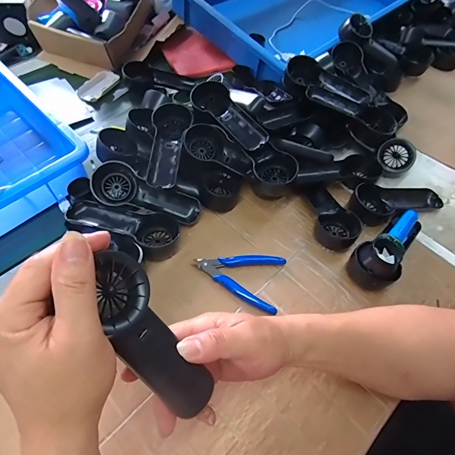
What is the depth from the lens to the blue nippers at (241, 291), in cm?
43.0
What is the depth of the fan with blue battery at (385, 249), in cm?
43.8
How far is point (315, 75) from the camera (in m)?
0.52
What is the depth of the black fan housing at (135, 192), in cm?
45.2
